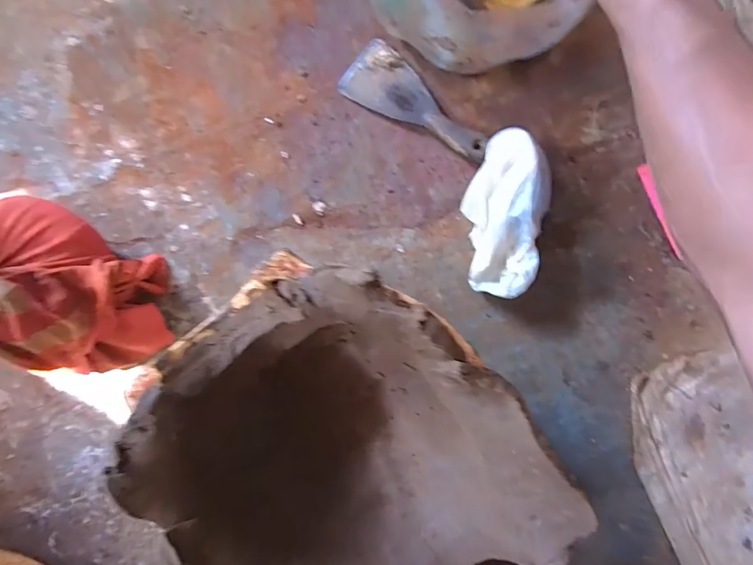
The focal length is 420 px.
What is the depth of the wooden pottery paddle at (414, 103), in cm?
46.8
